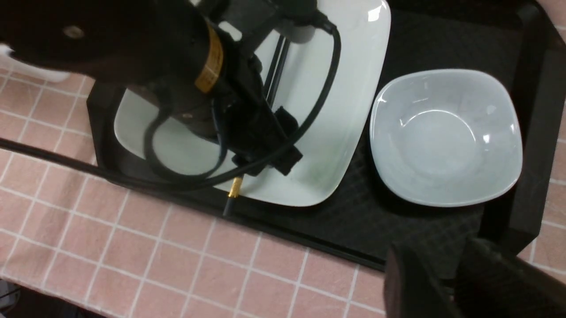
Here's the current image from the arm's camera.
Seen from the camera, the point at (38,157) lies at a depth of 43 cm.
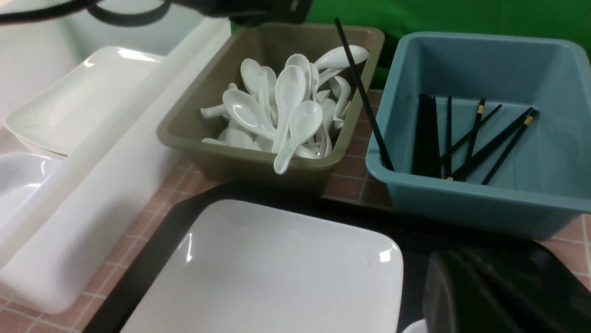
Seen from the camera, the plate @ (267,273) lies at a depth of 44 cm.
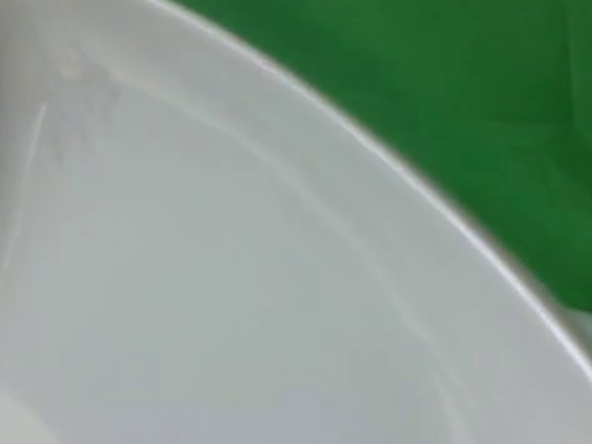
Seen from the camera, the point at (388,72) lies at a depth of 40 cm.
